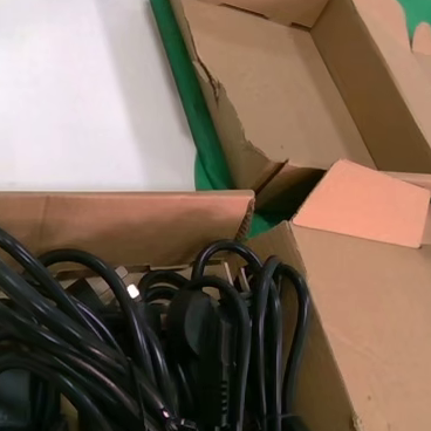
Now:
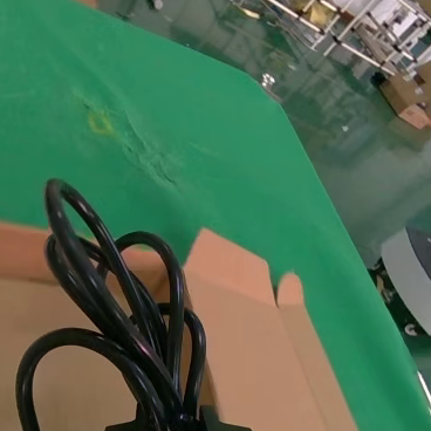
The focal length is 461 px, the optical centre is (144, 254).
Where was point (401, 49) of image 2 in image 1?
out of view
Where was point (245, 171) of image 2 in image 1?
out of view
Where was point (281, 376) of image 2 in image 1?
[426, 98]
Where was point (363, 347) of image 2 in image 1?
out of view
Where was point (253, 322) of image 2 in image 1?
[398, 54]
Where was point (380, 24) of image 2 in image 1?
out of view
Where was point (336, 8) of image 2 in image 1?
out of view
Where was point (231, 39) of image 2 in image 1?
out of view
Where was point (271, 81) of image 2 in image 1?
out of view
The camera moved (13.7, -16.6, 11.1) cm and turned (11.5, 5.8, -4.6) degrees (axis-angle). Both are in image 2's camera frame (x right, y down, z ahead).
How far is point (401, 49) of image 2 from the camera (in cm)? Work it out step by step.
Match in image 1: out of view, so can't triangulate
Depth ≈ 450.5 cm
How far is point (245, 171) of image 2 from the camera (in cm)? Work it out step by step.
Match in image 1: out of view, so can't triangulate
Depth ≈ 66.7 cm
